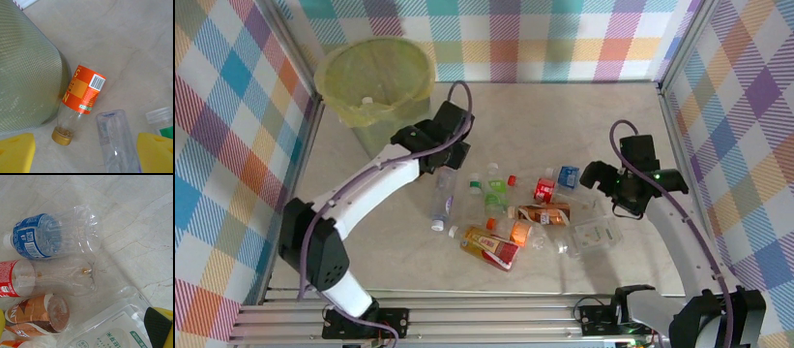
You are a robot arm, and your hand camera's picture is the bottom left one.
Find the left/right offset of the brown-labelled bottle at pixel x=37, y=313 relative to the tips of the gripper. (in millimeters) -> 49 mm to the left
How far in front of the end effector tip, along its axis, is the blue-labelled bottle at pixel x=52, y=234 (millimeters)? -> 106 mm
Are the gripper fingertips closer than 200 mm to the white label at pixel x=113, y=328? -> Yes
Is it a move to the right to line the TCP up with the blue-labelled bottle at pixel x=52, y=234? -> No
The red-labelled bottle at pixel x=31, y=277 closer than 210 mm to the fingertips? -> Yes
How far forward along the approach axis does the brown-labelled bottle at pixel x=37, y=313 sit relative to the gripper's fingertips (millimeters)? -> 75 mm
